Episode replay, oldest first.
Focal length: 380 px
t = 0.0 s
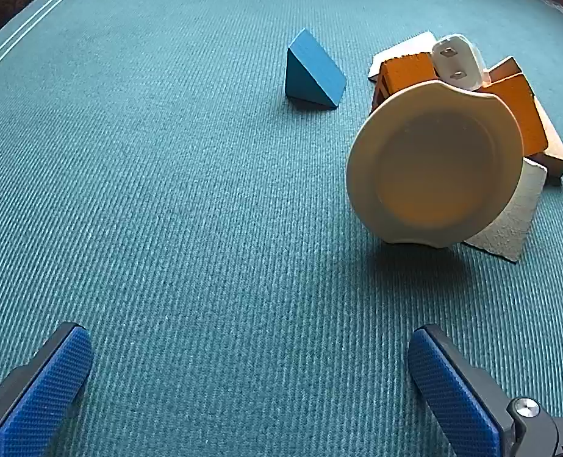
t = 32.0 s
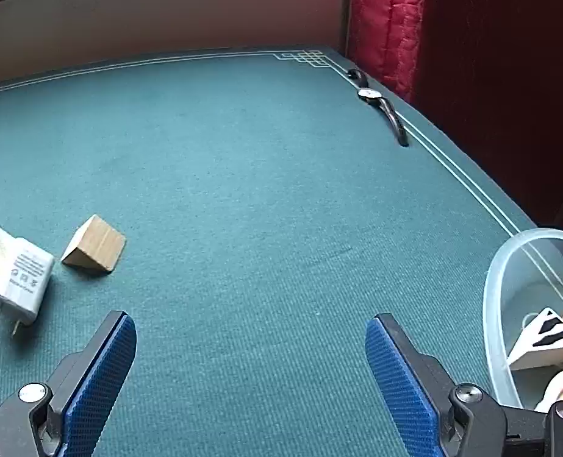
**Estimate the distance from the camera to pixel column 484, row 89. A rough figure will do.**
around 463 mm

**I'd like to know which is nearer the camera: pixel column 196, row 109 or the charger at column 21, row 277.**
the charger at column 21, row 277

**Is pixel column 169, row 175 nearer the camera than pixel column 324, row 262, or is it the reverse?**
pixel column 324, row 262

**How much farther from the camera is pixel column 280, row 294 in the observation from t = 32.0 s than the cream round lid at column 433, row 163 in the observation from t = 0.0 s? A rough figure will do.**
108 mm

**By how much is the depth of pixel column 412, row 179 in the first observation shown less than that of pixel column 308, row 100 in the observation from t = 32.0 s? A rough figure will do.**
296 mm

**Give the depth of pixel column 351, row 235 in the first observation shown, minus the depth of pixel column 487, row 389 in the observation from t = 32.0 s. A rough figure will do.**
-48 mm

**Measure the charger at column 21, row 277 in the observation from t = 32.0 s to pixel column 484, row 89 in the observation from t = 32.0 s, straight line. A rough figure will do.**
around 575 mm

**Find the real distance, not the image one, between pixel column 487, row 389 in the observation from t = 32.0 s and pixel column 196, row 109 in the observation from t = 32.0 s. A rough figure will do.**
around 354 mm

